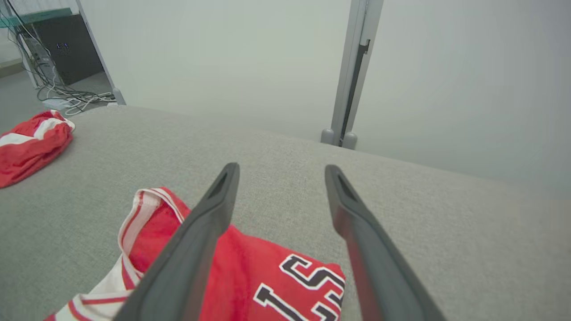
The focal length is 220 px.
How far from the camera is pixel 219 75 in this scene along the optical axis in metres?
0.738

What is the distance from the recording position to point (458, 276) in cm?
21.5

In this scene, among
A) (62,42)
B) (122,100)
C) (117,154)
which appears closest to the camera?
(117,154)

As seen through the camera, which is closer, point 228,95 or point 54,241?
point 54,241

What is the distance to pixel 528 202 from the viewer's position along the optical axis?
30.8cm

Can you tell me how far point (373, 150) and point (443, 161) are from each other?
0.191 m

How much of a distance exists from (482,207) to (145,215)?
0.422m

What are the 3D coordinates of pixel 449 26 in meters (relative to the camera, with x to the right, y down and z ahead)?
(0.350, -0.278, 0.447)

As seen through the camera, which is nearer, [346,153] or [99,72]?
[346,153]

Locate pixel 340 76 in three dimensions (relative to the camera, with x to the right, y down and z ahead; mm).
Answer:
(152, -223, 593)

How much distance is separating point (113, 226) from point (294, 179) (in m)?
0.234

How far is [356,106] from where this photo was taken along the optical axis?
2.064 ft

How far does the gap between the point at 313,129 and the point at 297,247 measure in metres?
0.526

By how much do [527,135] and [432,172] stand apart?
362 mm

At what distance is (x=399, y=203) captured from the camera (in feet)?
0.958

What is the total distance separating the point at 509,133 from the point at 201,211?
722 millimetres

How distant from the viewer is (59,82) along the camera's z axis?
5.505 ft

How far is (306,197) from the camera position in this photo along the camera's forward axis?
293 mm

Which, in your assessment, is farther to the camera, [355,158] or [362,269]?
[355,158]

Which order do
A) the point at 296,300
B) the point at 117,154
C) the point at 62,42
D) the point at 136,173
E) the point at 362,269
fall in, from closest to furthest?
the point at 362,269, the point at 296,300, the point at 136,173, the point at 117,154, the point at 62,42

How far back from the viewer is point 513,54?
0.425 m

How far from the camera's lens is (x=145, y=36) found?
763 mm

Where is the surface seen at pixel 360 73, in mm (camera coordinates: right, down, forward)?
(201, -223, 576)
